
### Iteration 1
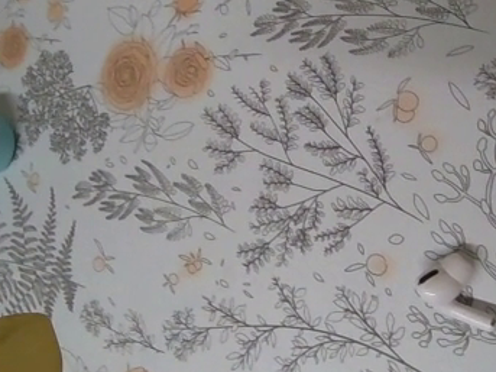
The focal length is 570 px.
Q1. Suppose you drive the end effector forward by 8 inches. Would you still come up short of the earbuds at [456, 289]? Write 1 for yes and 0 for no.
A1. 0


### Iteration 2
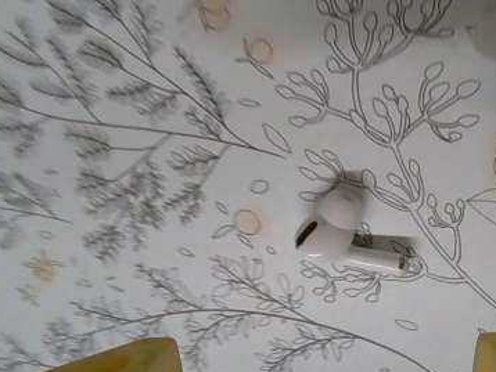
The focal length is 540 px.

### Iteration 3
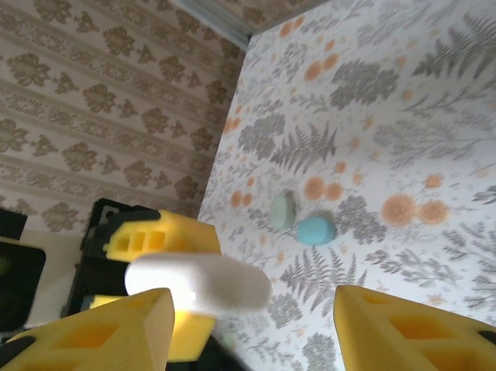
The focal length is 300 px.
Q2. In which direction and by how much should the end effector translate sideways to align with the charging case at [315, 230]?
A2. Right 3.8 inches

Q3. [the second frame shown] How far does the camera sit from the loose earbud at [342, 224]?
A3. 5.9 inches

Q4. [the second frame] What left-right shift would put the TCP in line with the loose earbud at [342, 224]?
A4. Right 0.2 inches

